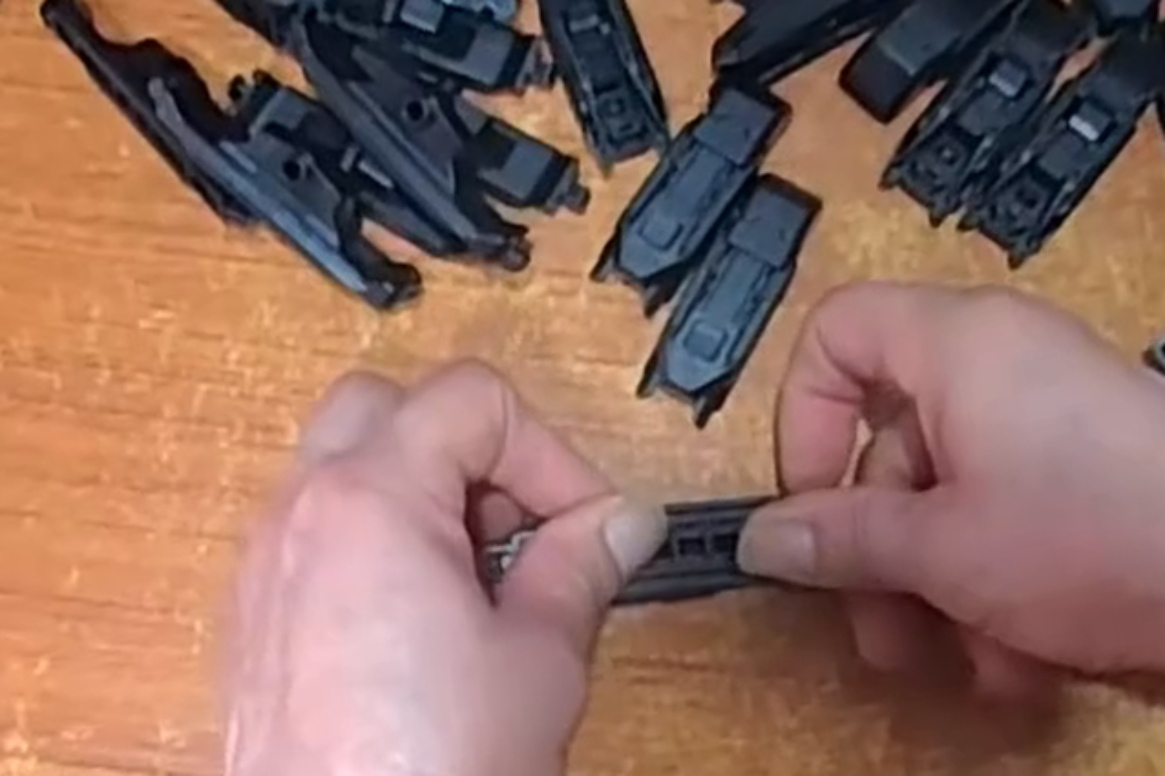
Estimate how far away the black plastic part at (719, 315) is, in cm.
35.9
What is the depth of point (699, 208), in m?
0.36
